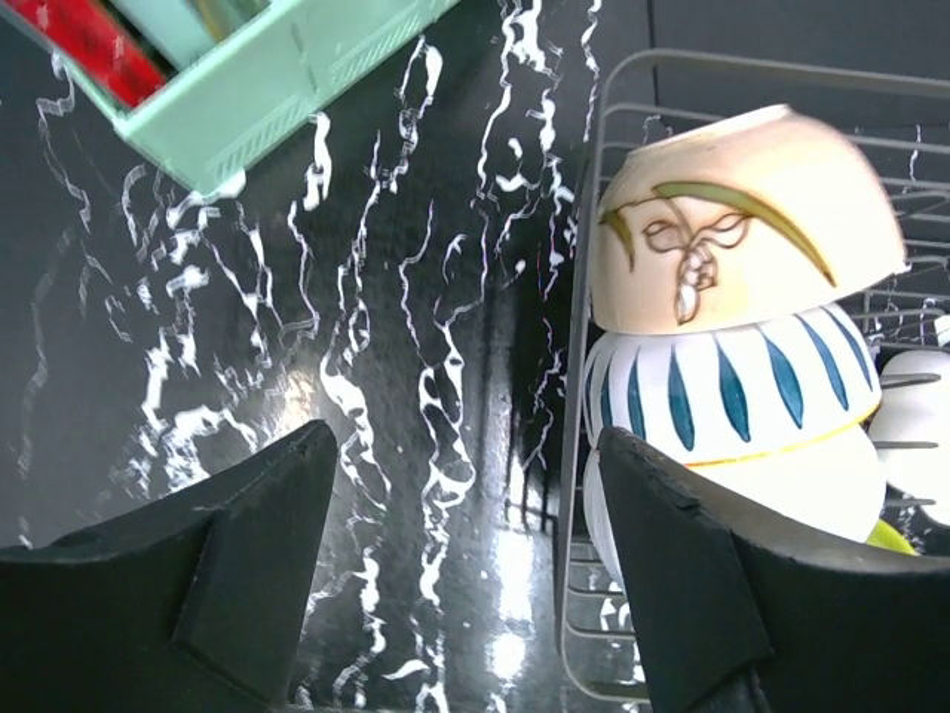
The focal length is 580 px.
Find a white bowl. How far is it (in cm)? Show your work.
Position in the image: (739, 392)
Edges: (722, 329), (738, 456)
Span in the image = √((738 - 722)² + (456 - 329)²) = 128 px
Real span ≈ 4.2 cm
Depth = focal length · real span / span in the image = 580 · 4.2 / 128 = 19.0 cm
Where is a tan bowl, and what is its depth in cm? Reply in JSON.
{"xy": [747, 219], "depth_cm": 18.4}
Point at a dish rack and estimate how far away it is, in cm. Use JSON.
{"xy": [901, 312], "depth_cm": 35.1}
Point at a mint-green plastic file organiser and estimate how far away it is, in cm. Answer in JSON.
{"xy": [215, 119], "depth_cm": 25.9}
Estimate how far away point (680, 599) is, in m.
0.096
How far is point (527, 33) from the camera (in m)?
0.332
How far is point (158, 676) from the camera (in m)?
0.069
